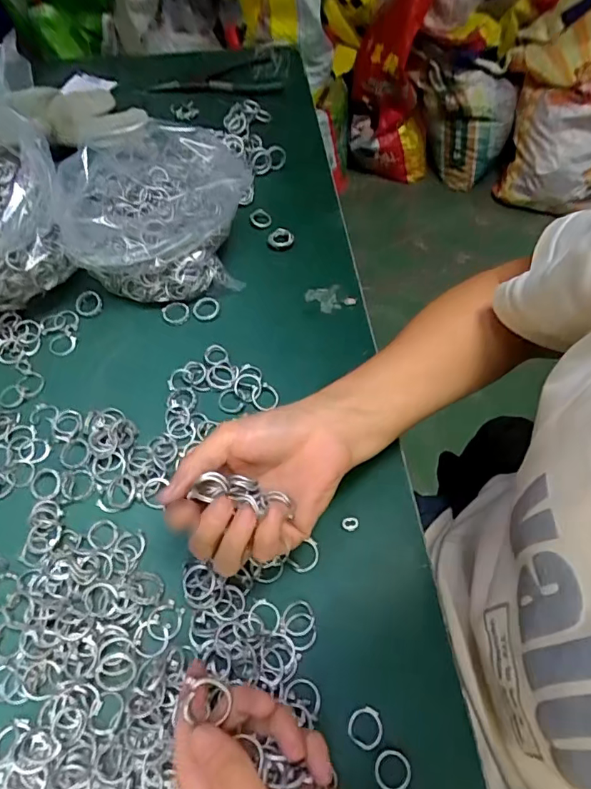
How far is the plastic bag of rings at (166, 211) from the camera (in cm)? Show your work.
Edges: (55, 190), (253, 190)
Actual span ≈ 17.9 cm
Span in pixels = 253 - 55 = 198 px
Focal length ≈ 510 px
Depth = focal length × actual span / span in pixels = 510 × 17.9 / 198 = 46.1 cm
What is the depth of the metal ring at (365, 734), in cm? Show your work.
Edges: (365, 706), (365, 751)
Actual span ≈ 2.6 cm
Span in pixels = 751 - 706 = 45 px
Depth = focal length × actual span / span in pixels = 510 × 2.6 / 45 = 29.5 cm
